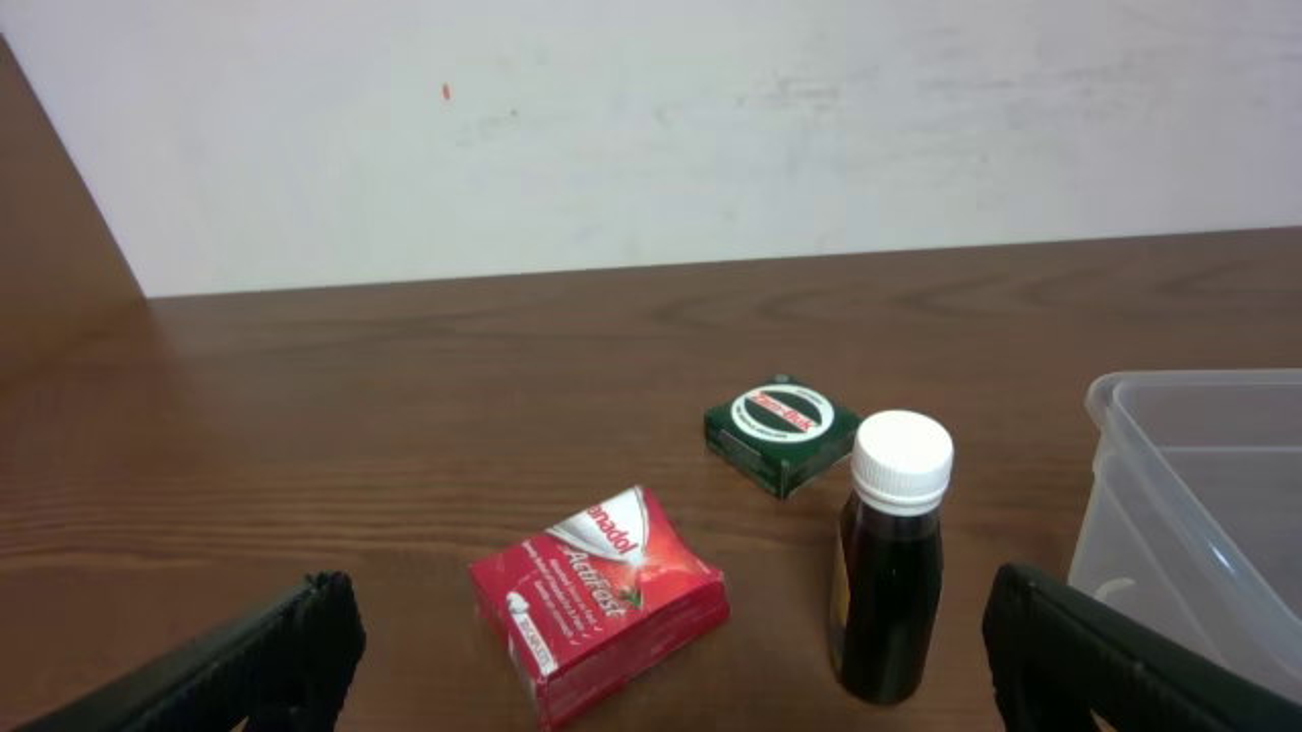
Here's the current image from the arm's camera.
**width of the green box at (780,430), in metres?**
Approximately 0.065 metres.

